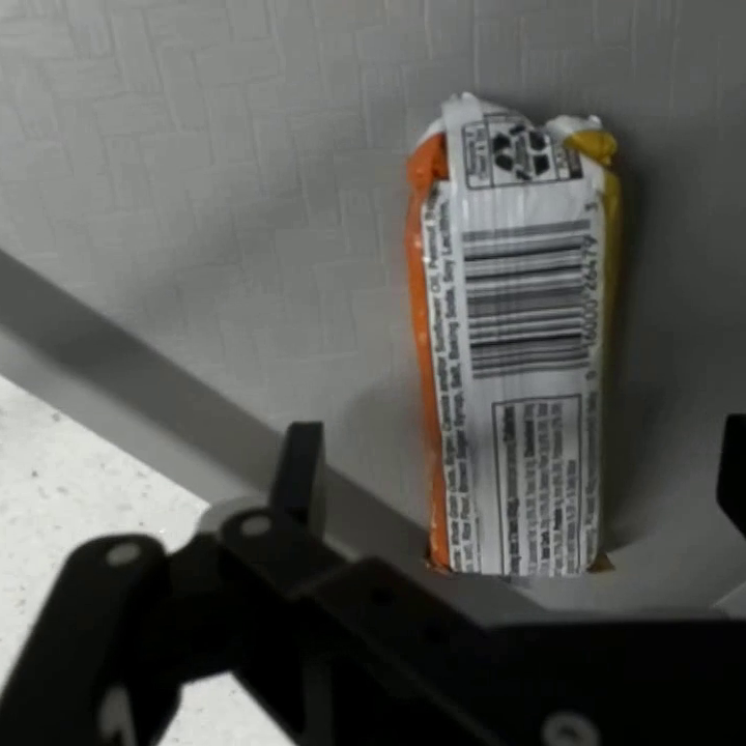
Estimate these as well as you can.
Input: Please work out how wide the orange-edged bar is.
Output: 4.1 cm
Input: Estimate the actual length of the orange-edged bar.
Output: 10.8 cm
